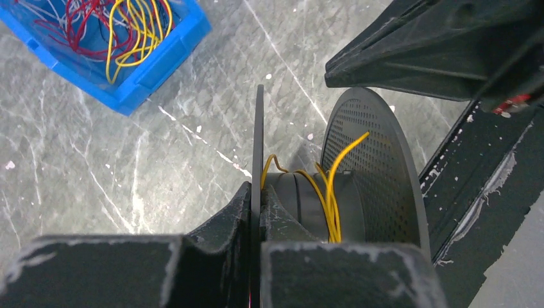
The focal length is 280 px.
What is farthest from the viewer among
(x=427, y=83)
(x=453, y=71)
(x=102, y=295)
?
(x=427, y=83)

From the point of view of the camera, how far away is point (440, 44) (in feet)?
0.403

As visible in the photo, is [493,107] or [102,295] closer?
[102,295]

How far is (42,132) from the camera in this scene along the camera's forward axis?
368mm

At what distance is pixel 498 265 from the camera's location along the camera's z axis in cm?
31.4

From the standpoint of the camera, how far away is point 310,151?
345 mm

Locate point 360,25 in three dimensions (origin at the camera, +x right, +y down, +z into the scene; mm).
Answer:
(116, -170, 360)

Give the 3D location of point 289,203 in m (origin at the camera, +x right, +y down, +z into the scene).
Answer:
(0.011, 0.028, 0.165)

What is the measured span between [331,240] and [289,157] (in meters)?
0.195

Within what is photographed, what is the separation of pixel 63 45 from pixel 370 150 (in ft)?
1.227

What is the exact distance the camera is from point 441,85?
0.150 meters

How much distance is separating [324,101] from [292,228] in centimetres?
28.7

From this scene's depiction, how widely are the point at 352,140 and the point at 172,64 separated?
0.829 ft

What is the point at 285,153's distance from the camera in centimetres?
34.6

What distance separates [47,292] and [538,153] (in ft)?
1.476

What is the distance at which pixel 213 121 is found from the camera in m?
0.356

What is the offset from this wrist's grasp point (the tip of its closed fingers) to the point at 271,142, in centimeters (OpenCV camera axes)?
(0.7, -3.4, 20.0)

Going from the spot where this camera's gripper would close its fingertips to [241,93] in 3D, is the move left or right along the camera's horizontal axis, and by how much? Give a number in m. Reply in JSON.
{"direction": "left", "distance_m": 0.032}

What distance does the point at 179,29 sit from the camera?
1.024ft

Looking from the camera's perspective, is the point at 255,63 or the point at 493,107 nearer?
the point at 493,107

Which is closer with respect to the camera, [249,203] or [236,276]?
[236,276]

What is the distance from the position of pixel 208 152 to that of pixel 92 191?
159mm

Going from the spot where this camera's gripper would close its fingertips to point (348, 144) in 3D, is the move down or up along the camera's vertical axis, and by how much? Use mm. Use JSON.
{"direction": "up", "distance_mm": 25}

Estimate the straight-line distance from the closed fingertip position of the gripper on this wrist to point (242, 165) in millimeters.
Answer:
201

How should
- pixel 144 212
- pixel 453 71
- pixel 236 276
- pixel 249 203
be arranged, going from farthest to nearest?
pixel 144 212
pixel 453 71
pixel 249 203
pixel 236 276

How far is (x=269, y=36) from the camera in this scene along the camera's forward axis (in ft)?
1.198

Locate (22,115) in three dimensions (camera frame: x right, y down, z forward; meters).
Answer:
(-0.340, -0.054, 0.373)
